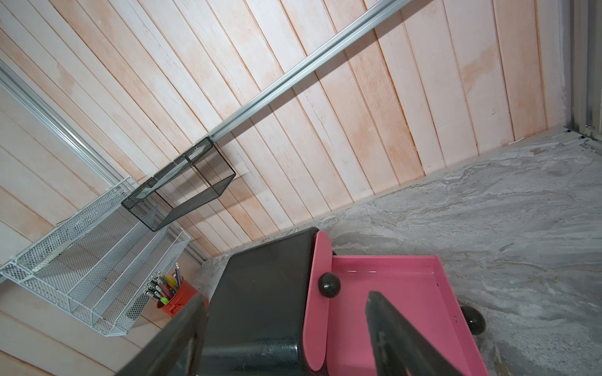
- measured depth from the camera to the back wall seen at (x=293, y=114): 58 centimetres.
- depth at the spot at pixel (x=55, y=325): 55 centimetres.
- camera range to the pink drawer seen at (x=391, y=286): 36 centimetres.
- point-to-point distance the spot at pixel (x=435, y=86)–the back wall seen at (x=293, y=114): 34 centimetres.
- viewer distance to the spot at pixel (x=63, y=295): 52 centimetres.
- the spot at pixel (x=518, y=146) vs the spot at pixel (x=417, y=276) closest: The spot at pixel (x=417, y=276).
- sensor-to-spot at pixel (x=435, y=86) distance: 47 centimetres.
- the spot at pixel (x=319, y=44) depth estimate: 48 centimetres.
